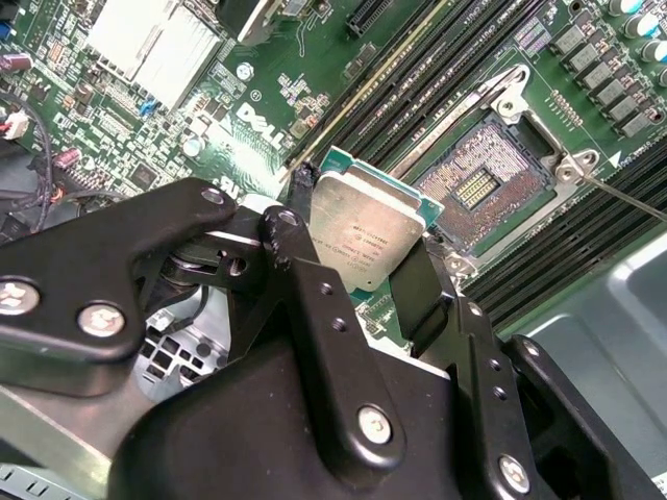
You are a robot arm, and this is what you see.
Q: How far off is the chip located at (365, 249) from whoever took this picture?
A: About 15.1 centimetres.
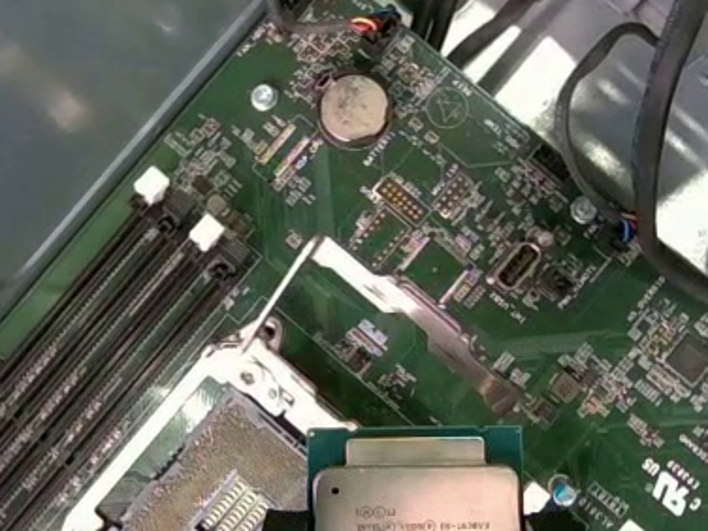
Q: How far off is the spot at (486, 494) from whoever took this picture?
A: About 15.1 centimetres.
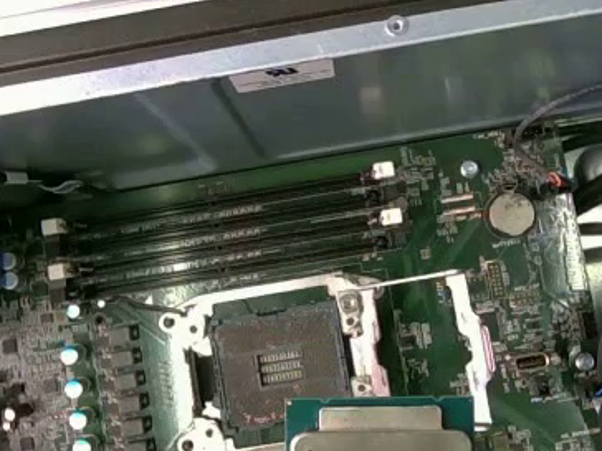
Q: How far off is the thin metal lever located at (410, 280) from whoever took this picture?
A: About 29.1 centimetres.
